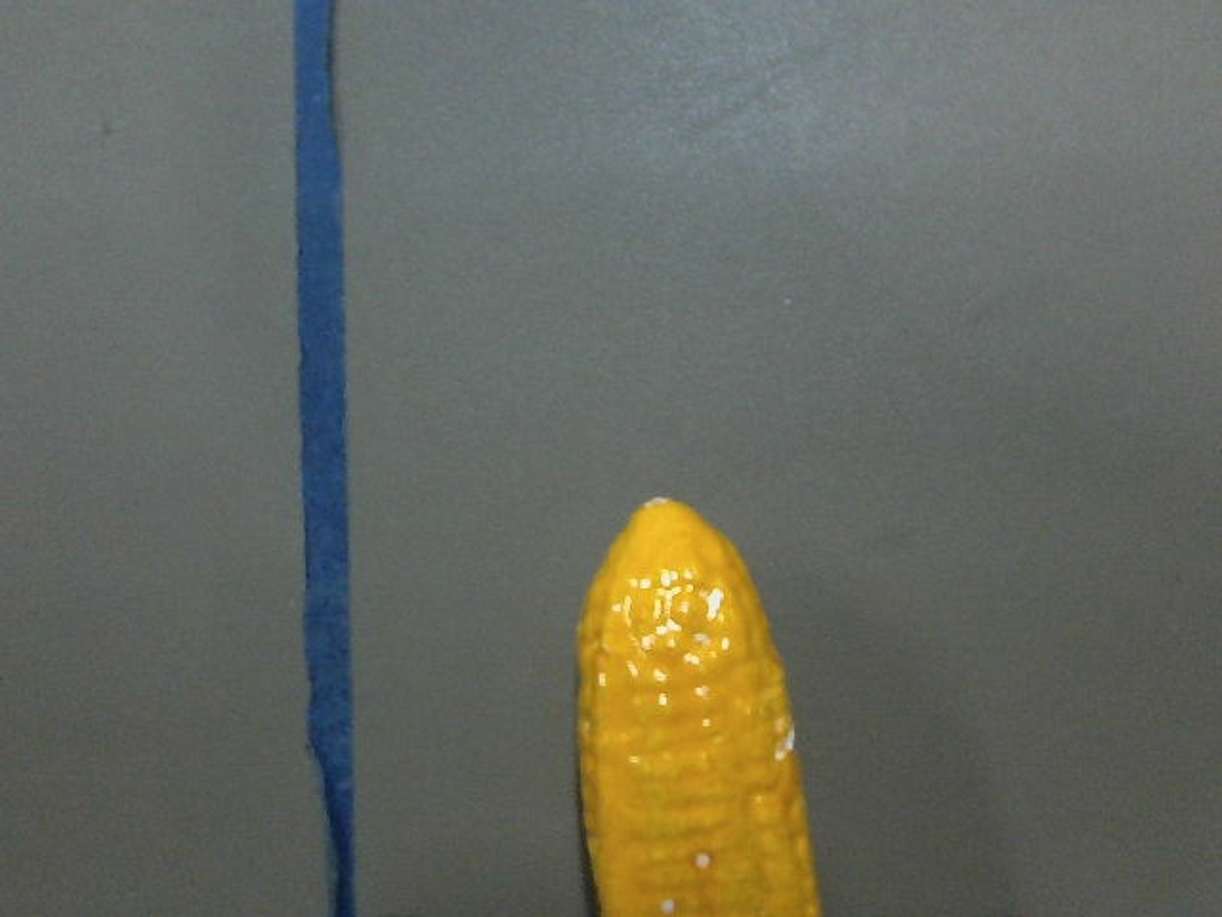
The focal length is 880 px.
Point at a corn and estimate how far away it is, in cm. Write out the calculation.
Position in the image: (694, 807)
Edges: (580, 731), (788, 700)
Apparent size = sqrt((788 - 580)^2 + (731 - 700)^2) = 210 px
True size: about 3.5 cm
Depth = focal length * true size / apparent size = 880 * 3.5 / 210 = 14.7 cm
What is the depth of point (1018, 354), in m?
0.18
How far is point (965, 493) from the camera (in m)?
0.18
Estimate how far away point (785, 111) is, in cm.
17.9
